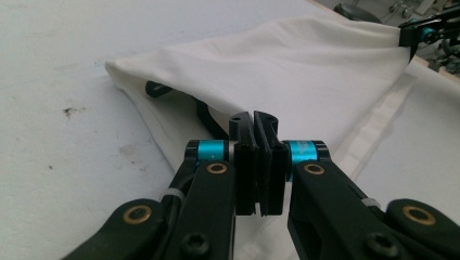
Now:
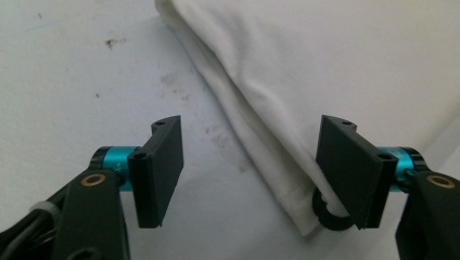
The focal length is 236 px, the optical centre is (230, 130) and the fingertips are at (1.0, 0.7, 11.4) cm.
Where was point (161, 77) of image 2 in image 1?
[119, 148]
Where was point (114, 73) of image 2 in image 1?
[71, 143]
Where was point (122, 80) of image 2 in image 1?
[78, 151]
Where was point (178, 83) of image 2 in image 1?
[136, 154]
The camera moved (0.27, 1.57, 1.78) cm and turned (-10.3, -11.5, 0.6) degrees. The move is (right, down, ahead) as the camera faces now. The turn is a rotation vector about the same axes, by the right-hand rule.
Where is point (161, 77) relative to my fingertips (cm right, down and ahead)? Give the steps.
In image 1: (119, 148)
Lens distortion: small
With the camera's turn undone = (119, 148) rotated by (10.3, 11.5, -0.6) degrees = (172, 106)
Parallax in y = 106 - 77 = 29 px
Pixels from centre = 106 - 130 = -24 px
Depth = (focal length * move down - pixels from centre * move ahead) / parallax = (236 * 1.57 - (-24) * 1.78) / 29 = (370.52 - (-42.72)) / 29 = 413.24 / 29 = 14.2 cm
Right of the camera = (x - centre x) * depth / focal length = (161 - 230) * 14.2 / 236 = -4.2 cm
Down from the camera = (y - centre y) * depth / focal length = (77 - 130) * 14.2 / 236 = -3.2 cm
Offset = (right, down, depth) - fingertips = (-4.2, -3.2, 14.2) - (1.0, 0.7, 11.4) = (-5.2, -3.9, 2.8) cm
Between the fingers? no
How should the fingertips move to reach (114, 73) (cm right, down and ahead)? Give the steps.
In image 1: (71, 143)
Lens distortion: small
With the camera's turn undone = (71, 143) rotated by (10.3, 11.5, -0.6) degrees = (132, 102)
Parallax in y = 102 - 73 = 29 px
Pixels from centre = 102 - 130 = -28 px
Depth = (focal length * move down - pixels from centre * move ahead) / parallax = (236 * 1.57 - (-28) * 1.78) / 29 = (370.52 - (-49.84)) / 29 = 420.36 / 29 = 14.5 cm
Right of the camera = (x - centre x) * depth / focal length = (114 - 230) * 14.5 / 236 = -7.1 cm
Down from the camera = (y - centre y) * depth / focal length = (73 - 130) * 14.5 / 236 = -3.5 cm
Offset = (right, down, depth) - fingertips = (-7.1, -3.5, 14.5) - (1.0, 0.7, 11.4) = (-8.1, -4.2, 3.1) cm
Between the fingers? no
